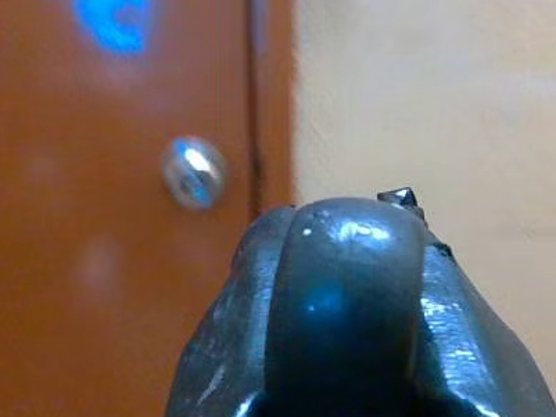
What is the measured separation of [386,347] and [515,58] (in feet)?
1.675

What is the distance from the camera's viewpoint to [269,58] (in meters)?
0.497

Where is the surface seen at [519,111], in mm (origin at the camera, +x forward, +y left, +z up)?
(514, -224, 90)

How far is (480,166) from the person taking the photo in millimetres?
525

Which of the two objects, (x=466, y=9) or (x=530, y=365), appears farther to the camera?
(x=466, y=9)

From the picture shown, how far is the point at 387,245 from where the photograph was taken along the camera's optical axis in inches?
2.46

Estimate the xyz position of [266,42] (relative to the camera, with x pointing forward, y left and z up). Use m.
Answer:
(0.493, 0.009, 0.147)

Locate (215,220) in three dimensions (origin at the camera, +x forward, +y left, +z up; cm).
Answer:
(54.5, 6.0, -1.2)

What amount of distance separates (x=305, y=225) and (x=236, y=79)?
1.496 ft

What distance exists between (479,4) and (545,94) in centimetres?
10.5

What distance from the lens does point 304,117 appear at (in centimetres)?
52.1

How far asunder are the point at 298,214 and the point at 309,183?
0.465m

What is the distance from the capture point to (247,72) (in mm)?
503

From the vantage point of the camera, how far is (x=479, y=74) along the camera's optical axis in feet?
1.655

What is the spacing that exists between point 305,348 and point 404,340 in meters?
0.011

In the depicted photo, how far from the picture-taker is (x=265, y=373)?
2.39 inches

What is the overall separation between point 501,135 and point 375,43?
0.481 ft

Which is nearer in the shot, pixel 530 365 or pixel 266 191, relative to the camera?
pixel 530 365

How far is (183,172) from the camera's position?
536mm

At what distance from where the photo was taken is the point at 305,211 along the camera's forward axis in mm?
70
